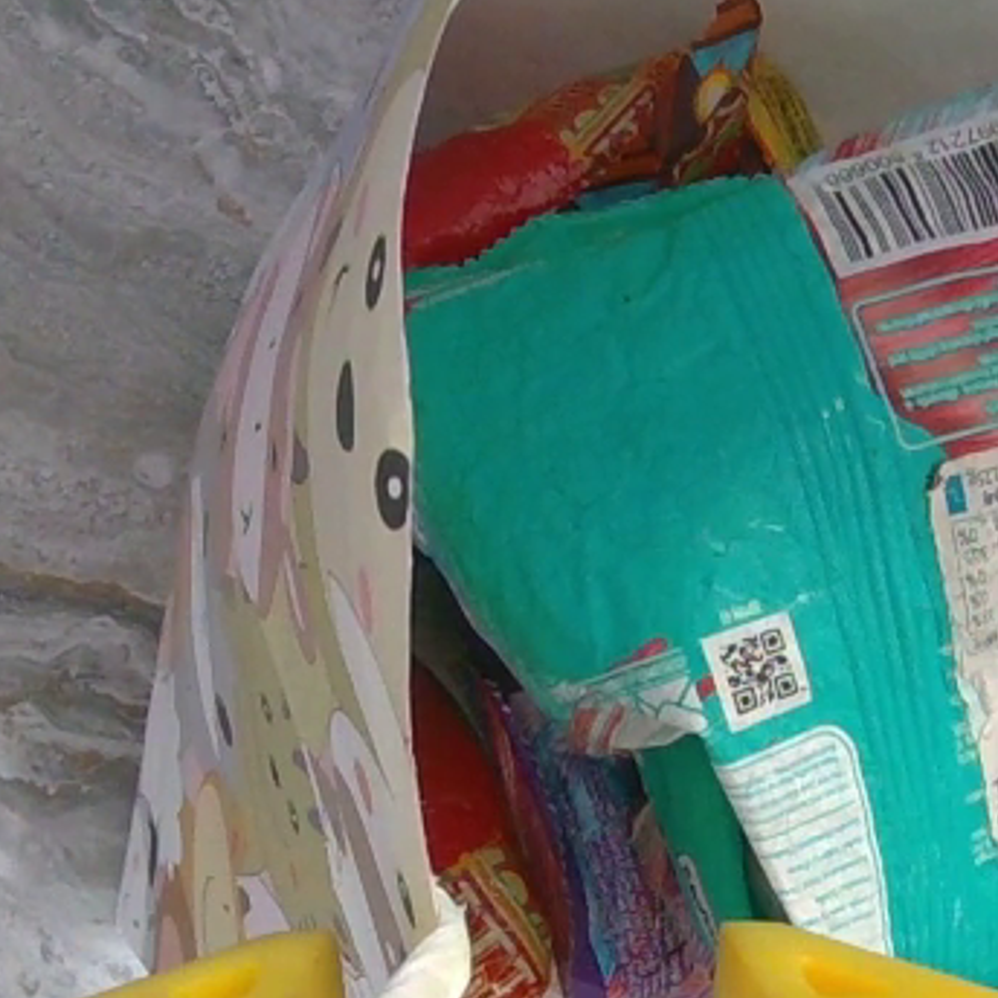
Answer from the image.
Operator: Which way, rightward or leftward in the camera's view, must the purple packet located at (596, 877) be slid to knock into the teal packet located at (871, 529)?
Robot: rightward
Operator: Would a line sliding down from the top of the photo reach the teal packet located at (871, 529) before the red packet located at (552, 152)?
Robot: no
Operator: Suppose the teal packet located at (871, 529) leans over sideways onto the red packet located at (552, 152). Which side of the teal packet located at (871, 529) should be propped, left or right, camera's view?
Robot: left
